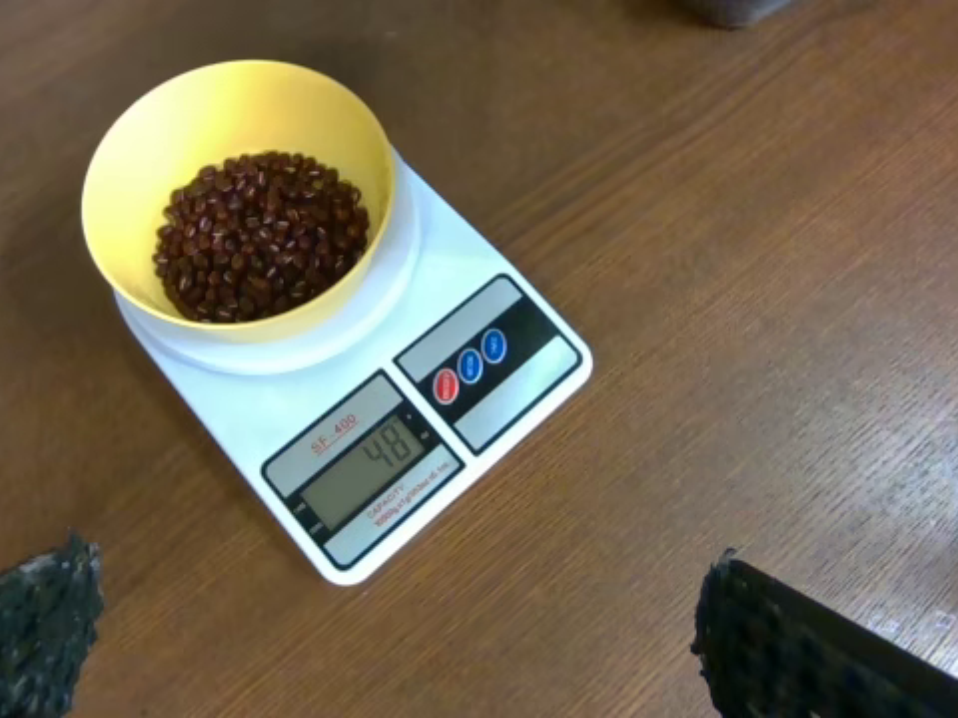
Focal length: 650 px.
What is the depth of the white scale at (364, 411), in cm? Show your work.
Physical span: about 15.1 cm
Edges: (225, 450), (486, 243)
Span in the image = sqrt((486 - 225)^2 + (450 - 243)^2) = 333 px
Distance from the camera = focal length * physical span / span in the image = 650 * 15.1 / 333 = 29.5 cm
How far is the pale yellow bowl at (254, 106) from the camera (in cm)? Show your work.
Physical span: about 11.7 cm
Edges: (102, 140), (376, 250)
Span in the image = sqrt((376 - 102)^2 + (250 - 140)^2) = 295 px
Distance from the camera = focal length * physical span / span in the image = 650 * 11.7 / 295 = 25.8 cm
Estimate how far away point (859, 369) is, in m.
0.31
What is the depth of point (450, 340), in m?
0.29
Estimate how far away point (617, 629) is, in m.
0.27
